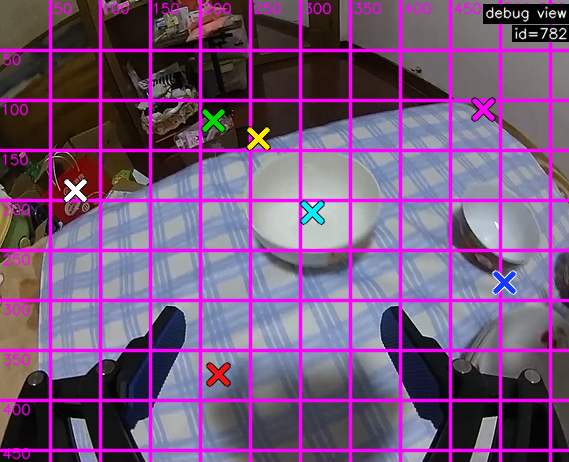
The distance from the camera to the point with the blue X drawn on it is 23 cm.
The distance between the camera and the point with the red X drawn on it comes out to 22 cm.
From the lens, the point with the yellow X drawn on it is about 114 cm away.
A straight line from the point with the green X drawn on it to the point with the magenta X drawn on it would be 96 cm long.
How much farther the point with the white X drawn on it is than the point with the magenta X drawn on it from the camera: 22 cm.
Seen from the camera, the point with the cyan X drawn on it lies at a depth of 31 cm.
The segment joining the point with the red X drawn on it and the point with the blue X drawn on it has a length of 31 cm.
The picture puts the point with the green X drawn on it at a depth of 104 cm.
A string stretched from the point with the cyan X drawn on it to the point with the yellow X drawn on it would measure 92 cm.
